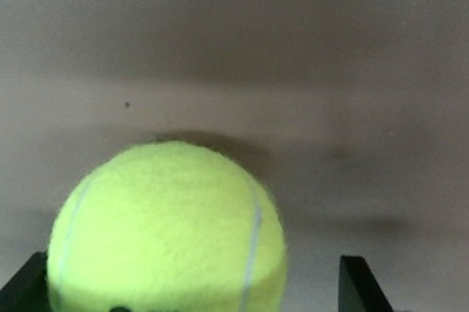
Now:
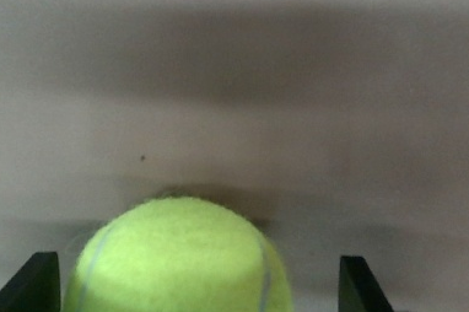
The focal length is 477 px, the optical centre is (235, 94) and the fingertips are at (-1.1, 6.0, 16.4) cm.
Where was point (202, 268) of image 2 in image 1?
[189, 207]
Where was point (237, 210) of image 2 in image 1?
[225, 152]
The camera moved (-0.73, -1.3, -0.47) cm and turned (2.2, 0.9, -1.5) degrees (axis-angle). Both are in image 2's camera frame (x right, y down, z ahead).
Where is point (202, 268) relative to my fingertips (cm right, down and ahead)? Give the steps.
In image 1: (189, 207)
Lens distortion: small
Without the rotation = (189, 207) rotated by (-2.2, -0.9, 1.5) degrees = (178, 225)
Disparity in y = 225 - 268 = -43 px
Pixels from centre = 225 - 94 = 131 px
Depth = (focal length · move down - pixels from centre · move ahead) / disparity = (477 · (-1.3) - 131 · (-0.47)) / (-43) = (-620.1 - (-61.57)) / (-43) = -558.53 / (-43) = 13.0 cm
Right of the camera = (x - centre x) · depth / focal length = (202 - 235) · 13.0 / 477 = -0.9 cm
Down from the camera = (y - centre y) · depth / focal length = (268 - 94) · 13.0 / 477 = 4.7 cm
Offset = (right, down, depth) - fingertips = (-0.9, 4.7, 13.0) - (-1.1, 6.0, 16.4) = (0.2, -1.3, -3.4) cm
Would the fingertips close on that exact spot? maybe
